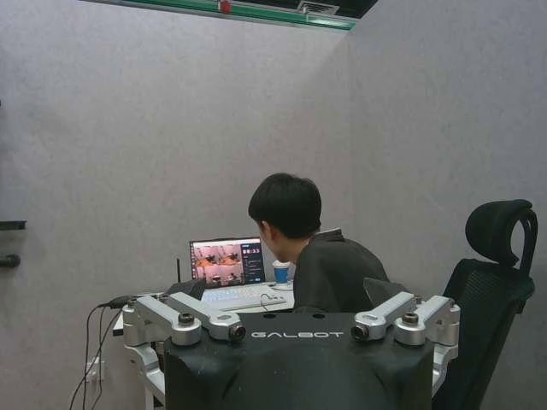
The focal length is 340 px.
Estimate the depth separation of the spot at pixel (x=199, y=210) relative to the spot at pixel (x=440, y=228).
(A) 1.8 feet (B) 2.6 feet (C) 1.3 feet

(C)

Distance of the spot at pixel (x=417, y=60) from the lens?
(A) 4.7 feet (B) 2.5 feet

(A)

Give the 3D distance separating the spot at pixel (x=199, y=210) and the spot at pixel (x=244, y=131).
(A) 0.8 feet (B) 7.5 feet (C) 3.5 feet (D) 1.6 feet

(D)

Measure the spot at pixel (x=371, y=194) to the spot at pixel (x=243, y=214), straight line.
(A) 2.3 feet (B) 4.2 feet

(A)

